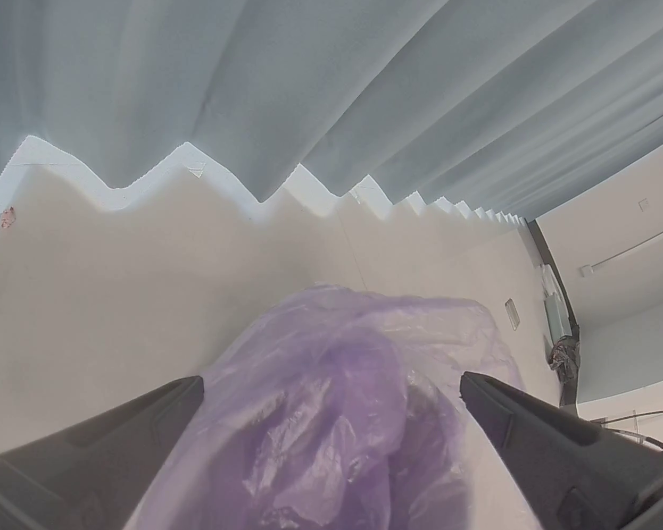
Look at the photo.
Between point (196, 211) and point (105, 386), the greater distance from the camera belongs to point (196, 211).
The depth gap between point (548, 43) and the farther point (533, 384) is 0.63 m.
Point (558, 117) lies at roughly 0.47 m from the camera.
